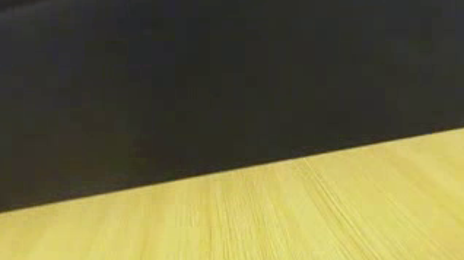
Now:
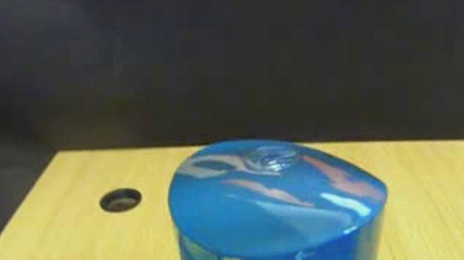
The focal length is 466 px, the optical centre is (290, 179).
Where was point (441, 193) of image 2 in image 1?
[223, 215]
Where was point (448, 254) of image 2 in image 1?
out of view
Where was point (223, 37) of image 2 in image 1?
out of view
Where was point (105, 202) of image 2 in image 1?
out of view
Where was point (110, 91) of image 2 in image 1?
out of view
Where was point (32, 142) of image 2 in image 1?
out of view
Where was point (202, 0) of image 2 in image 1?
out of view
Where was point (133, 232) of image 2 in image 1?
out of view
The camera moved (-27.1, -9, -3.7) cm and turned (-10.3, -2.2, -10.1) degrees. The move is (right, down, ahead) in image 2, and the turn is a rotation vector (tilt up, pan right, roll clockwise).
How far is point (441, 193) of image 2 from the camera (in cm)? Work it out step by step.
Match in image 1: (223, 215)
Lens distortion: too large to triangulate
Depth: about 61.8 cm
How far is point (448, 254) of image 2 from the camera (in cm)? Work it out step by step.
Match in image 1: out of view, so can't triangulate
Depth: about 51.1 cm
